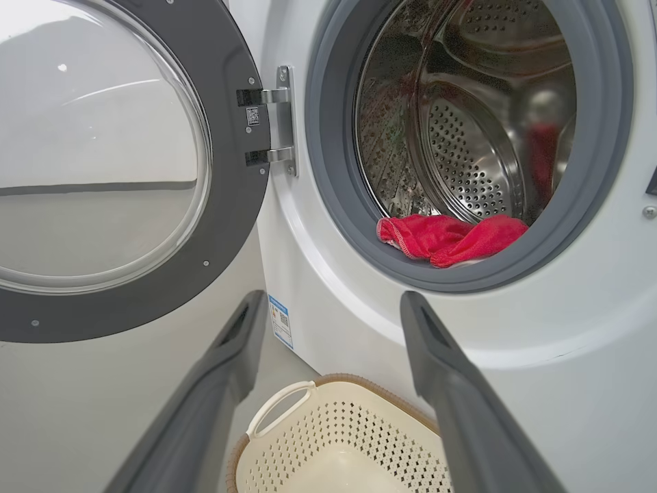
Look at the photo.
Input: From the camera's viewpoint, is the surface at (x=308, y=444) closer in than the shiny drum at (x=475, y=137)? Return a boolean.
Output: true
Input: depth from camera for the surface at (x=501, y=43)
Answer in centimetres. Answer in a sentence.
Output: From the viewpoint of this photo, the surface at (x=501, y=43) is 59.7 centimeters away.
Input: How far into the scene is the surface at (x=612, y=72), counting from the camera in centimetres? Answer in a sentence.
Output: The surface at (x=612, y=72) has a depth from the camera of 22.5 centimeters.
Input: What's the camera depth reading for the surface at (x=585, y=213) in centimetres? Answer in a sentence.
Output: The distance between the lens and the surface at (x=585, y=213) is 26.0 centimeters.
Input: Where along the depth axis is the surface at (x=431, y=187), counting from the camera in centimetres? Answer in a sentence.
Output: From the lens, the surface at (x=431, y=187) is about 78.7 centimeters away.
